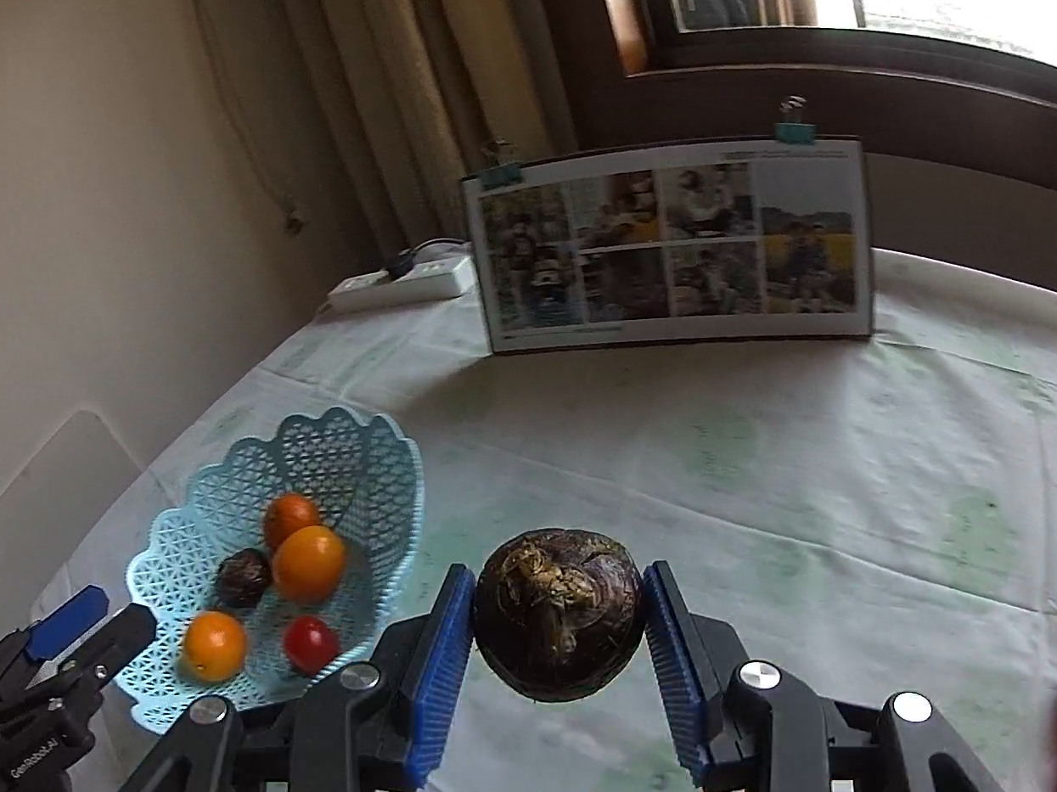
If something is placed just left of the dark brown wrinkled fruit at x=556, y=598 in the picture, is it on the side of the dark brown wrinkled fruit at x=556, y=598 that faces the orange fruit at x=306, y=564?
Yes
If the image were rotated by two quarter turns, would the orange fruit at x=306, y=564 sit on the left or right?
Right
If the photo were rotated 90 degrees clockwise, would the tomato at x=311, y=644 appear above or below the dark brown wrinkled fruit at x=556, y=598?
Above
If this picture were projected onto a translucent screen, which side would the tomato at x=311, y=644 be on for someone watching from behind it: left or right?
Right
